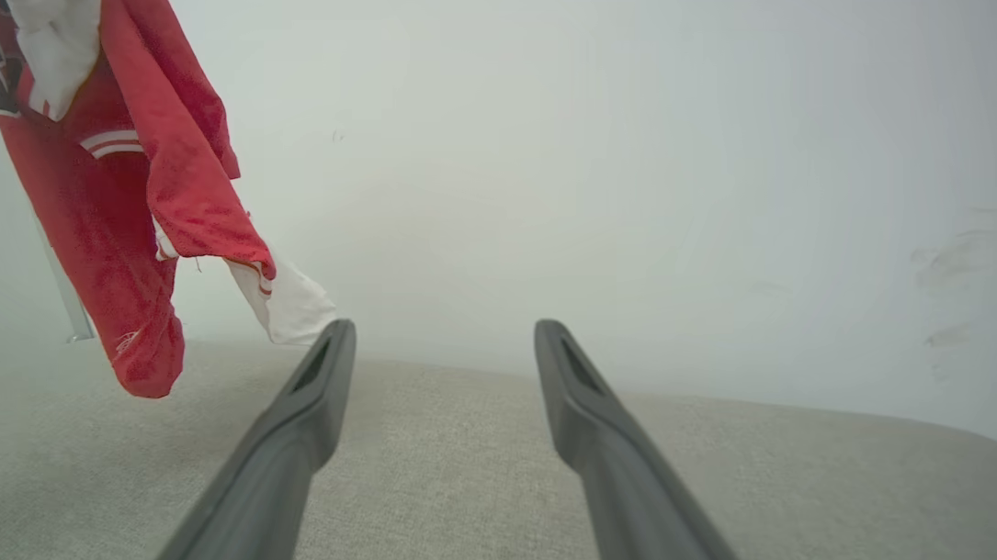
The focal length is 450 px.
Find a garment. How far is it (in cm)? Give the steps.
Location: (128, 166)
Edge pixels: (37, 216), (225, 122)
Apparent size = sqrt((225 - 37)**2 + (216 - 122)**2) = 210 px
Real size ~ 12.6 cm
Depth = focal length * real size / apparent size = 450 * 12.6 / 210 = 27.0 cm
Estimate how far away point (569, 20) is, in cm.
49.4
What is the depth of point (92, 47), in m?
0.243
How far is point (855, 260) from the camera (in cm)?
48.8
